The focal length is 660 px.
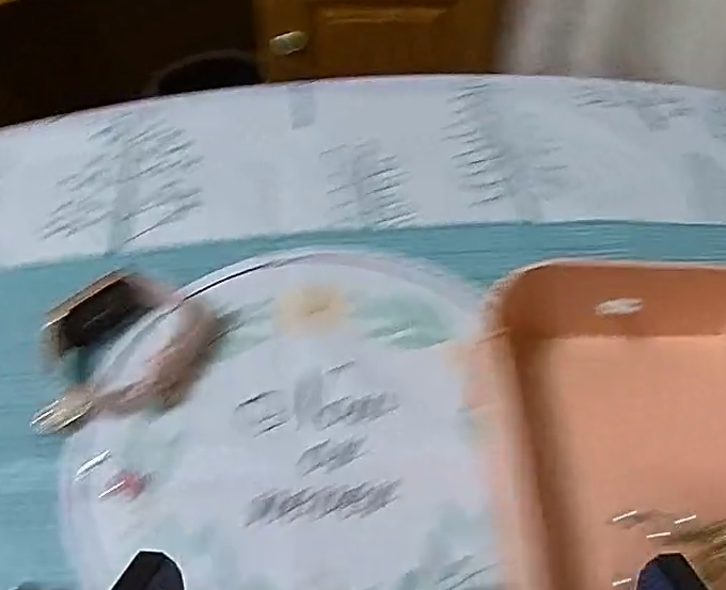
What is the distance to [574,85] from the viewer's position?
1.371ft

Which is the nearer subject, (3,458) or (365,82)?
(3,458)

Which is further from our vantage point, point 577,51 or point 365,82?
point 577,51

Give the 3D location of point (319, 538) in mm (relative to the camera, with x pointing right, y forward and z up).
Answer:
(-16, 223, -86)

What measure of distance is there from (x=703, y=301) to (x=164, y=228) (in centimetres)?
25.8

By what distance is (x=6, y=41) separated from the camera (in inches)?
38.62

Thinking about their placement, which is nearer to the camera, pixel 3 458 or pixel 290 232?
pixel 3 458

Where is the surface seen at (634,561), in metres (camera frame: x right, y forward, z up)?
(0.100, 0.212, -0.096)

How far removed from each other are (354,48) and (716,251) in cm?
74.1

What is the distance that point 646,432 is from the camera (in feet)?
0.811

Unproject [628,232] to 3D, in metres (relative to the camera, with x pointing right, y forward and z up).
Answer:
(0.138, 0.326, 0.036)

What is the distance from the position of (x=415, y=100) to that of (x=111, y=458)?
10.81 inches

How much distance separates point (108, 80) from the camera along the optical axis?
47.48 inches

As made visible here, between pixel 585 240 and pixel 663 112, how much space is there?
15.9 centimetres

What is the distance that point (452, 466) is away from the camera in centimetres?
24.1

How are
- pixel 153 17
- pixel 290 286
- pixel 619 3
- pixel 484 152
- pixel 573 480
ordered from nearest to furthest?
1. pixel 573 480
2. pixel 290 286
3. pixel 484 152
4. pixel 619 3
5. pixel 153 17

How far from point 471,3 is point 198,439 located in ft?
2.760

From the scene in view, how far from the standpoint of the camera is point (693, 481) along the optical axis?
0.764 feet

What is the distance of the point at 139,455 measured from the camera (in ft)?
0.798

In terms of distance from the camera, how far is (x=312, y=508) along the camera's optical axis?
0.230 meters

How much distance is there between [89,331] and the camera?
0.270 meters

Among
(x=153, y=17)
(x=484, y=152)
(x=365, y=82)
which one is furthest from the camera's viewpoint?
(x=153, y=17)

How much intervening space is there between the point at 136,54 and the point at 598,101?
102.9 centimetres
